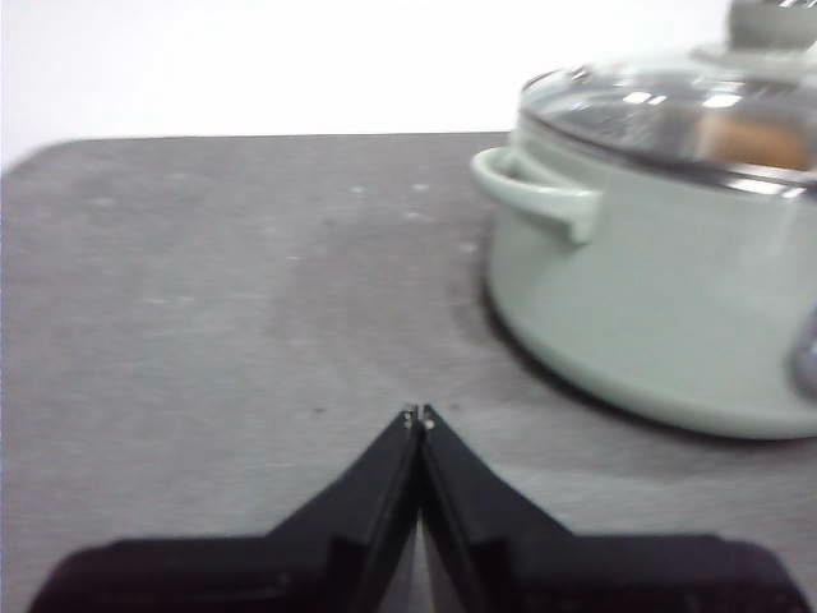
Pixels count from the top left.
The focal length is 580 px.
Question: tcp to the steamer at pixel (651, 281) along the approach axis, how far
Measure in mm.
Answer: That'd be 121 millimetres.

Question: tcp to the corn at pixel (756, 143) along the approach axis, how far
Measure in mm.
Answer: That'd be 220 millimetres.

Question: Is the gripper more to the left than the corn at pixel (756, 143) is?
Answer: Yes

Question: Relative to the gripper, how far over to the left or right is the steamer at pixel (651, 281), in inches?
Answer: Approximately 3.9 inches to the right.

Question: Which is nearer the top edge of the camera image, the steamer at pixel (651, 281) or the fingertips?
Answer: The steamer at pixel (651, 281) is closer to the top edge than the fingertips.

